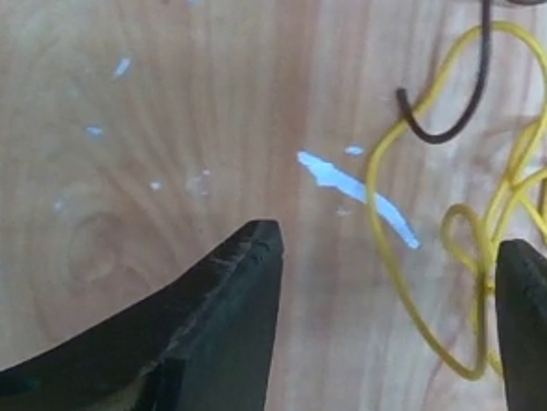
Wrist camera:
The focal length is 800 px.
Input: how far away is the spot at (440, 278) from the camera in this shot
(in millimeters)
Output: 180 millimeters or so.
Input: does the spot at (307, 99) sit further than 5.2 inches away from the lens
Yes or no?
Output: yes
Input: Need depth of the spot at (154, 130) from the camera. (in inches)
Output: The camera is 6.5 inches from the spot at (154, 130).
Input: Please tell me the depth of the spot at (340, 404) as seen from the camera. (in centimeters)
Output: 18.7 centimeters, roughly.
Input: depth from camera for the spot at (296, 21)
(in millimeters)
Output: About 161 millimeters.
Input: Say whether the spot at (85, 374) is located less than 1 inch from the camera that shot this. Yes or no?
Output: no
